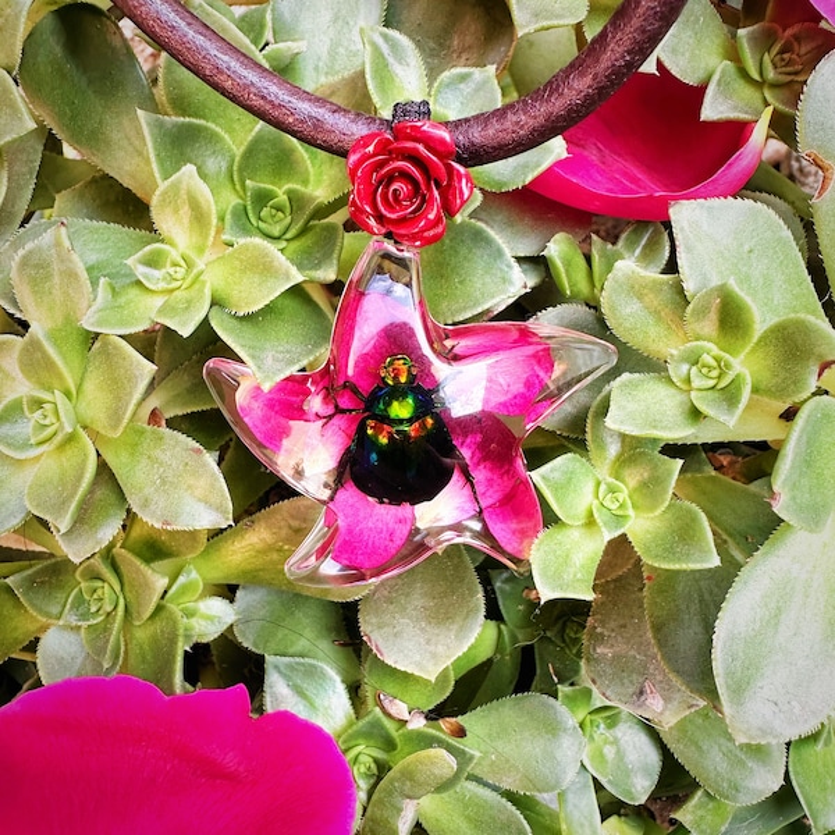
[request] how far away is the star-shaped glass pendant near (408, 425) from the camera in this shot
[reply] 0.147 m
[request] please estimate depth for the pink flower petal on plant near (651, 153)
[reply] 0.168 m
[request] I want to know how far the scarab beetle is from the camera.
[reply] 0.148 m
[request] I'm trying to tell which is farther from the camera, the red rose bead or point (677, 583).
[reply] point (677, 583)
